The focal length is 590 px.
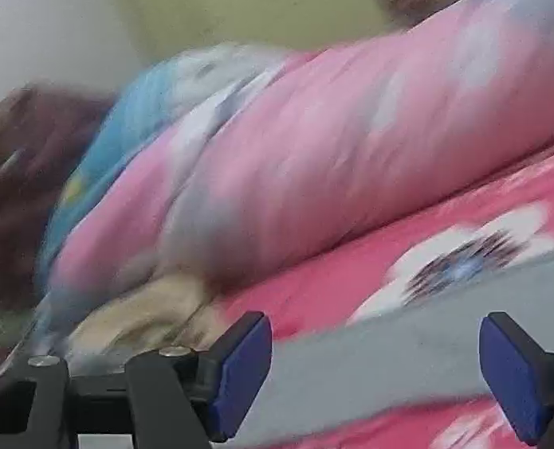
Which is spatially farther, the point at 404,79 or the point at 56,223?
the point at 56,223

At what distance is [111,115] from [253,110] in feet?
1.02

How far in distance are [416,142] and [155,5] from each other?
2.09 meters

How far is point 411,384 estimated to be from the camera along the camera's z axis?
47.0cm

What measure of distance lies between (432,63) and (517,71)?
4.88 inches

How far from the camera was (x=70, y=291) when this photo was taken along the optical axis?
102.2 centimetres

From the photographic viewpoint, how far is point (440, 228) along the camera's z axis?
29.58 inches

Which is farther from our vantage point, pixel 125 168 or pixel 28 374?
pixel 125 168

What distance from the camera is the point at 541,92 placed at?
77.0 cm

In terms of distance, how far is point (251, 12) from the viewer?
236.2 cm

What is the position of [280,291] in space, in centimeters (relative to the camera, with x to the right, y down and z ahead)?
(0.4, 9.5, 84.9)

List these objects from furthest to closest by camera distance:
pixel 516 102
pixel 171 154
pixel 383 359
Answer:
pixel 171 154 → pixel 516 102 → pixel 383 359

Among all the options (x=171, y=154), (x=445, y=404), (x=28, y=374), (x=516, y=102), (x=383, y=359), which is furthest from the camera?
(x=171, y=154)

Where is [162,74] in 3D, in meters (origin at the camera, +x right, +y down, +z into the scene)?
(-0.220, -0.277, 1.091)

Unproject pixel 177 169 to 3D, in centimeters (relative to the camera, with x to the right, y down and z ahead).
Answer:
(-15.7, -8.4, 93.6)

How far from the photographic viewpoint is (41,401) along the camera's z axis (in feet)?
0.26

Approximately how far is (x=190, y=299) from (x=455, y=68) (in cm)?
51.0

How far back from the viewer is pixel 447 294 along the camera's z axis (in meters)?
0.59

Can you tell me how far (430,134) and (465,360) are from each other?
1.373 ft

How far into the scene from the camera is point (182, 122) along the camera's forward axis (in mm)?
988

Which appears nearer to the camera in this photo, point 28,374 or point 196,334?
point 28,374

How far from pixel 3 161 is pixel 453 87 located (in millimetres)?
895

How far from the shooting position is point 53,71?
214.1 centimetres
